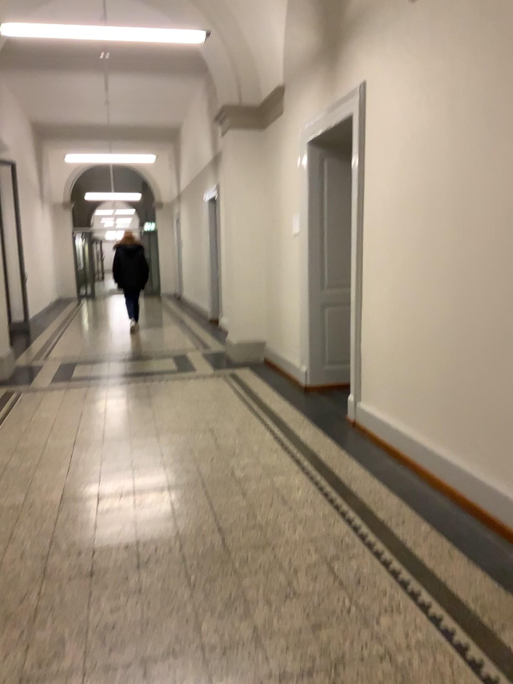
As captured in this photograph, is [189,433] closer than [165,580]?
No

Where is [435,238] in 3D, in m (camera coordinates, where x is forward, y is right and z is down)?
(3.17, 1.00, -0.54)

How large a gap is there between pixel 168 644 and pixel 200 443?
2004 mm

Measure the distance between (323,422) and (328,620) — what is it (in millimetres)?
2359

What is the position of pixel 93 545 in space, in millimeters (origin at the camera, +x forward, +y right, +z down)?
(2670, -760, 988)

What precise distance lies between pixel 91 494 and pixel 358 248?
2367 mm

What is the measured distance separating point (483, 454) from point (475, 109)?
67.4 inches

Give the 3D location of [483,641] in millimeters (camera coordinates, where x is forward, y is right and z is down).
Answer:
(1957, 785, 1055)

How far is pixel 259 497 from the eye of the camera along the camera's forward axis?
314 centimetres

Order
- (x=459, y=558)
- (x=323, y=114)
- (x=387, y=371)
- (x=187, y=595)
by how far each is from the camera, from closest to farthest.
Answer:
1. (x=187, y=595)
2. (x=459, y=558)
3. (x=387, y=371)
4. (x=323, y=114)

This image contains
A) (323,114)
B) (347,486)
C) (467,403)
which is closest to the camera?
(467,403)

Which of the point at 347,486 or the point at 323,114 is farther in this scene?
the point at 323,114

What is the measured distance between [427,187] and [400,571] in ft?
6.72

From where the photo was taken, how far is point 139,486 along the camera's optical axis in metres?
3.34

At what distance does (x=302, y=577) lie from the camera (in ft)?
7.79

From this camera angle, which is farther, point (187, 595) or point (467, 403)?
point (467, 403)

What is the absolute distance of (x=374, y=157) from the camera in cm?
383

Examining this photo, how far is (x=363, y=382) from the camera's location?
413 centimetres

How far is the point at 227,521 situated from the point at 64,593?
0.86 m

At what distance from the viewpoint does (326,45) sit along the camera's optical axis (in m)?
4.82

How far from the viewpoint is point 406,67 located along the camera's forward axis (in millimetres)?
3422

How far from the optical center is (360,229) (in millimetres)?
3949

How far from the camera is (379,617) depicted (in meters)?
2.08
